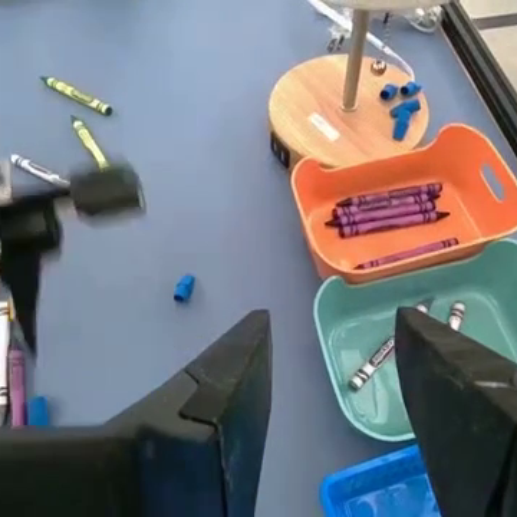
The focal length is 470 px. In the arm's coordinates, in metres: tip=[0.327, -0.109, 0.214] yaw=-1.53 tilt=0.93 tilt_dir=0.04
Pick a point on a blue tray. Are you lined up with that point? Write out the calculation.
Blue tray: pixel (382, 488)
Where the gripper would land, going straight down: (303, 473)
Offset right in the picture ≈ 0.048 m
Offset up in the picture ≈ -0.009 m
Picture right, in the arm's axes = (cos(yaw), sin(yaw)) = (cos(-1.53), sin(-1.53)) = (0.041, -0.999)
Picture up, in the arm's axes = (-sin(yaw), cos(yaw)) = (0.999, 0.041)
Move = offset right * picture right + offset up * picture up = 0.048 * (0.041, -0.999) + (-0.009) * (0.999, 0.041) = (-0.007, -0.048) m
Goal = tip + move = (0.327, -0.109) + (-0.007, -0.048) = (0.320, -0.157) m
Length of the move = sqrt((-0.007)^2 + (-0.048)^2) = 0.049 m
Lined up (within 0.02 m)? 0.049 >= 0.02, so no
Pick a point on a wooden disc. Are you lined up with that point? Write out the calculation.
Wooden disc: pixel (328, 134)
Where the gripper would land, going straight down: (303, 473)
Offset right in the picture ≈ 0.022 m
Offset up in the picture ≈ 0.254 m
Picture right, in the arm's axes = (cos(yaw), sin(yaw)) = (cos(-1.53), sin(-1.53)) = (0.041, -0.999)
Picture up, in the arm's axes = (-sin(yaw), cos(yaw)) = (0.999, 0.041)
Move = offset right * picture right + offset up * picture up = 0.022 * (0.041, -0.999) + 0.254 * (0.999, 0.041) = (0.255, -0.012) m
Goal = tip + move = (0.327, -0.109) + (0.255, -0.012) = (0.582, -0.121) m
Length of the move = sqrt(0.255^2 + (-0.012)^2) = 0.255 m
Lined up (within 0.02 m)? 0.255 >= 0.02, so no
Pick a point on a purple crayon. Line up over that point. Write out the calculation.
Purple crayon: pixel (430, 188)
Where the gripper would land, going straight down: (303, 473)
Offset right in the picture ≈ 0.108 m
Offset up in the picture ≈ 0.216 m
Picture right, in the arm's axes = (cos(yaw), sin(yaw)) = (cos(-1.53), sin(-1.53)) = (0.041, -0.999)
Picture up, in the arm's axes = (-sin(yaw), cos(yaw)) = (0.999, 0.041)
Move = offset right * picture right + offset up * picture up = 0.108 * (0.041, -0.999) + 0.216 * (0.999, 0.041) = (0.220, -0.099) m
Goal = tip + move = (0.327, -0.109) + (0.220, -0.099) = (0.547, -0.208) m
Length of the move = sqrt(0.220^2 + (-0.099)^2) = 0.241 m
Lined up to begin with (within 0.02 m)? 0.241 >= 0.02, so no
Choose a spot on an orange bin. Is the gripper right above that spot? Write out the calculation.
Orange bin: pixel (484, 201)
Where the gripper would land, going straight down: (303, 473)
Offset right in the picture ≈ 0.143 m
Offset up in the picture ≈ 0.189 m
Picture right, in the arm's axes = (cos(yaw), sin(yaw)) = (cos(-1.53), sin(-1.53)) = (0.041, -0.999)
Picture up, in the arm's axes = (-sin(yaw), cos(yaw)) = (0.999, 0.041)
Move = offset right * picture right + offset up * picture up = 0.143 * (0.041, -0.999) + 0.189 * (0.999, 0.041) = (0.195, -0.135) m
Goal = tip + move = (0.327, -0.109) + (0.195, -0.135) = (0.522, -0.244) m
Length of the move = sqrt(0.195^2 + (-0.135)^2) = 0.237 m
Lined up (within 0.02 m)? 0.237 >= 0.02, so no
